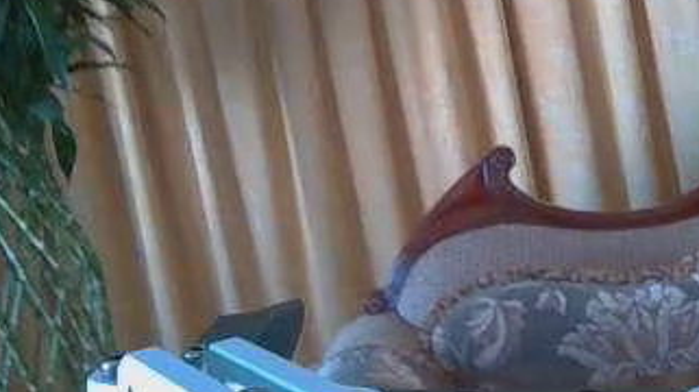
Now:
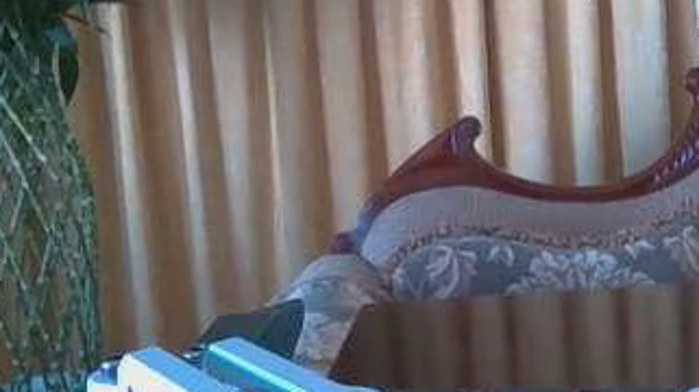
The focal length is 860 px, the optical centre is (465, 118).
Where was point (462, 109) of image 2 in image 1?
[496, 139]
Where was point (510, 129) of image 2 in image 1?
[551, 154]
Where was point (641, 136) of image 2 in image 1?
[695, 146]
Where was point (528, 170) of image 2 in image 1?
[574, 198]
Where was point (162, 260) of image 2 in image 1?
[194, 333]
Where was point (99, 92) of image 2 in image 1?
[110, 162]
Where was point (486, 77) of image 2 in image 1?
[518, 100]
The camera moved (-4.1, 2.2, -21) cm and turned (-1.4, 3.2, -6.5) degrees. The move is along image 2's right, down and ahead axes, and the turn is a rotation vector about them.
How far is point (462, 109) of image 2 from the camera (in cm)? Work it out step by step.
Match in image 1: (496, 139)
Lens distortion: small
Corrected for the turn = (496, 139) rotated by (1.4, -3.2, 6.5) degrees = (447, 119)
Shift in x = 447 - 462 = -15 px
Pixels from centre = 447 - 465 = -18 px
Depth = (focal length * move right - pixels from centre * move ahead) / shift = (860 * (-4.1) - (-18) * (-21)) / (-15) = (-3526 - 378) / (-15) = -3904 / (-15) = 260.3 cm
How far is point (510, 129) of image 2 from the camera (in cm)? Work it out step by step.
Match in image 1: (551, 154)
Lens distortion: small
Corrected for the turn = (551, 154) rotated by (1.4, -3.2, 6.5) degrees = (499, 140)
Shift in x = 499 - 510 = -11 px
Pixels from centre = 499 - 465 = 34 px
Depth = (focal length * move right - pixels from centre * move ahead) / shift = (860 * (-4.1) - 34 * (-21)) / (-11) = (-3526 - (-714)) / (-11) = -2812 / (-11) = 255.6 cm
